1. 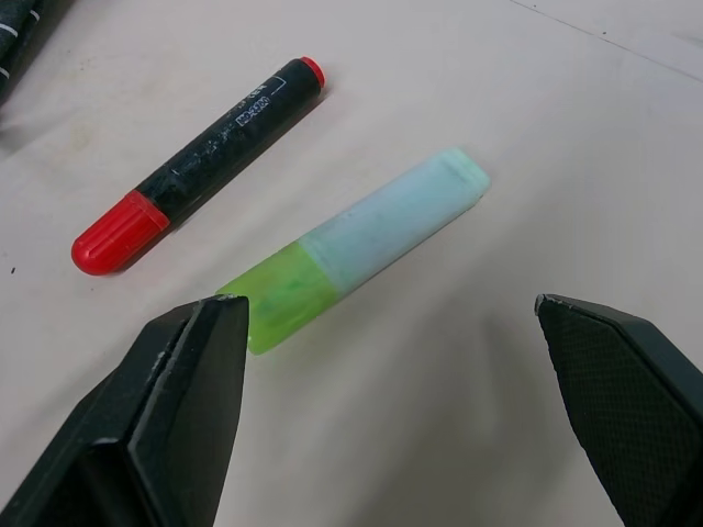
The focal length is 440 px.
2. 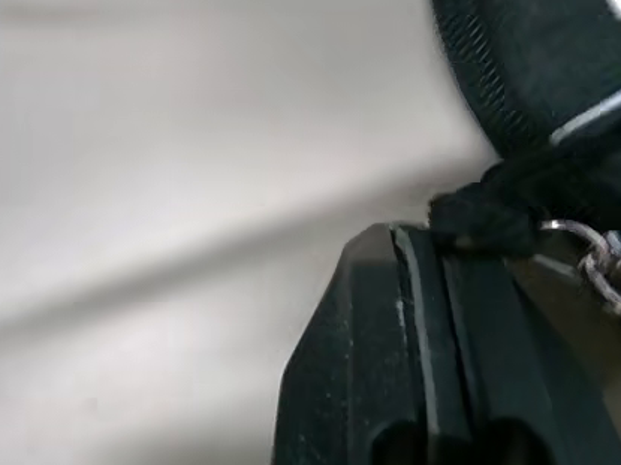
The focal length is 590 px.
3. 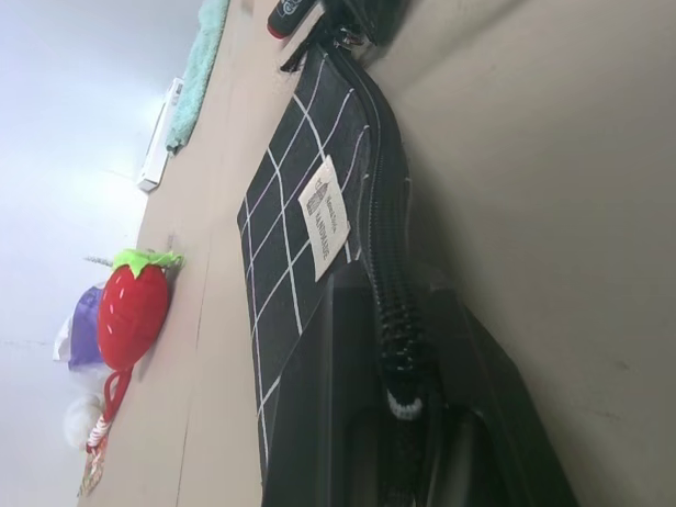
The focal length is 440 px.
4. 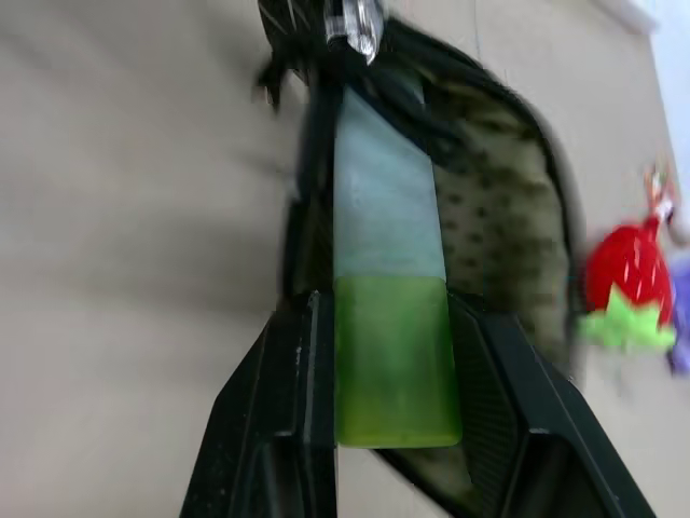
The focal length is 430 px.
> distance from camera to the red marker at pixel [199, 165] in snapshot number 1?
14.9cm.
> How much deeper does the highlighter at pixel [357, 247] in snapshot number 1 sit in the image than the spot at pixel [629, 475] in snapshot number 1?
6.9cm.
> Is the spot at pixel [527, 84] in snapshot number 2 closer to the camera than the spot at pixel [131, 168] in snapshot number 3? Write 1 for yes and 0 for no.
1
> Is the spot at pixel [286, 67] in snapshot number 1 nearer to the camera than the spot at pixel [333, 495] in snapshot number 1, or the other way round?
The spot at pixel [333, 495] in snapshot number 1.
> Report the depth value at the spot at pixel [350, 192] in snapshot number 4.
10.5cm.
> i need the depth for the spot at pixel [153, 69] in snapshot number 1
18.4cm.
